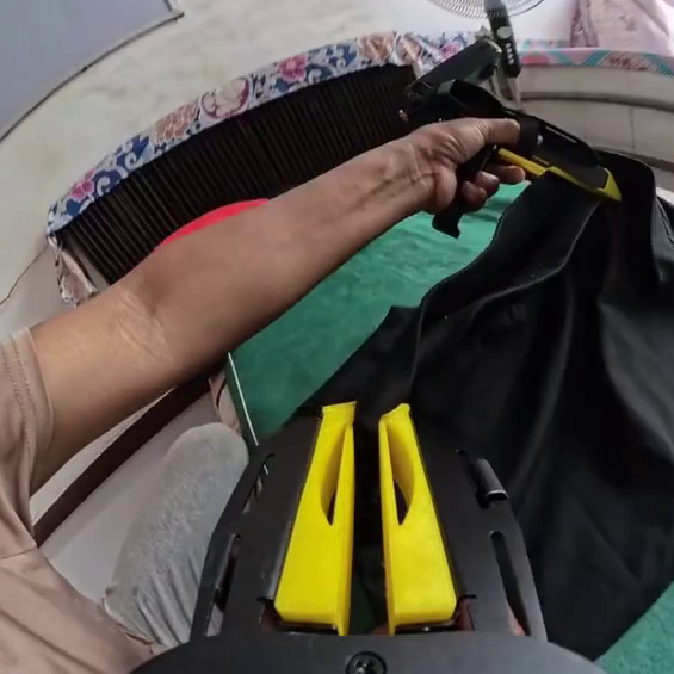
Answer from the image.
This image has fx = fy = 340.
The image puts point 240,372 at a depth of 56.2 cm.
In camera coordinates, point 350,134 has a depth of 112.4 cm.
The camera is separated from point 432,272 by 55.0 cm.
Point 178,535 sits 32.0 cm from the camera.
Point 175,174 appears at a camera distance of 97.0 cm.
